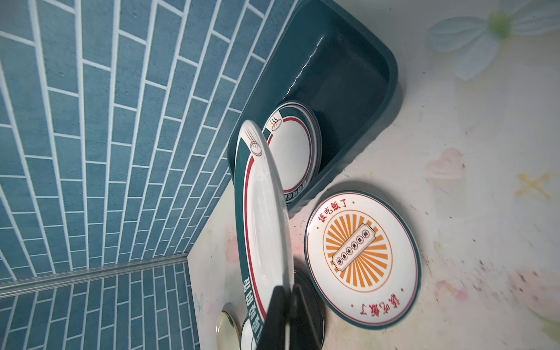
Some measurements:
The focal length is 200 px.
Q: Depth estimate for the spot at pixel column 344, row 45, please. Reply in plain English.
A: The spot at pixel column 344, row 45 lies at roughly 32.9 cm from the camera.
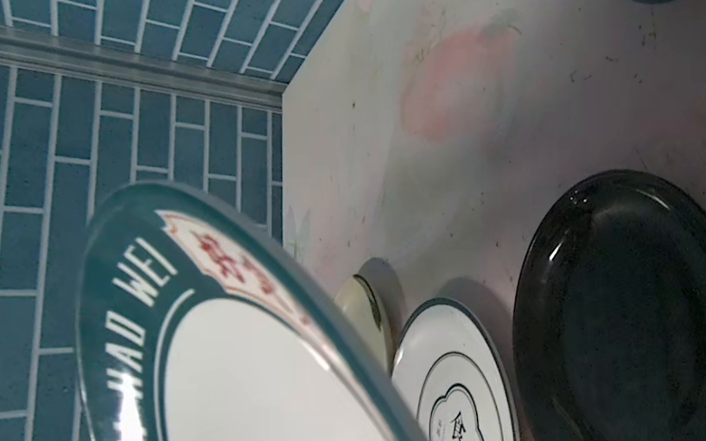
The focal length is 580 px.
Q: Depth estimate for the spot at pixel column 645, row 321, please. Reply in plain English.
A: The spot at pixel column 645, row 321 lies at roughly 24.1 cm from the camera.
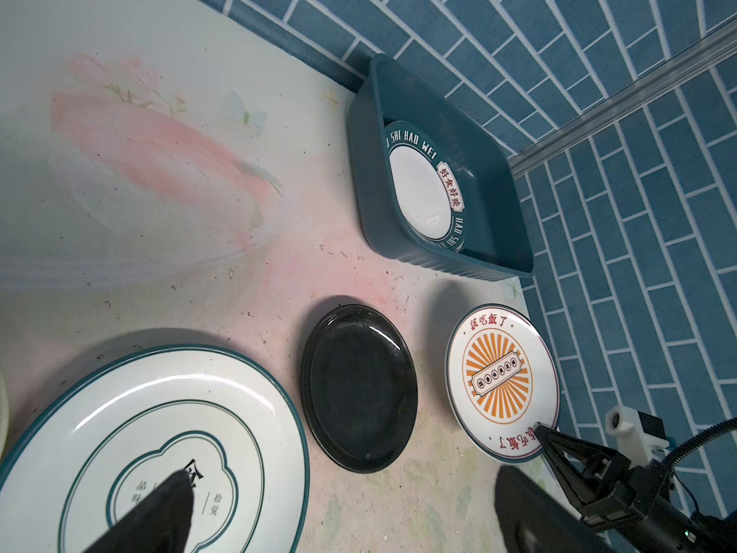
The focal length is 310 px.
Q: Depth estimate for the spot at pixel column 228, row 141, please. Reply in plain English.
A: The spot at pixel column 228, row 141 lies at roughly 30.3 cm from the camera.
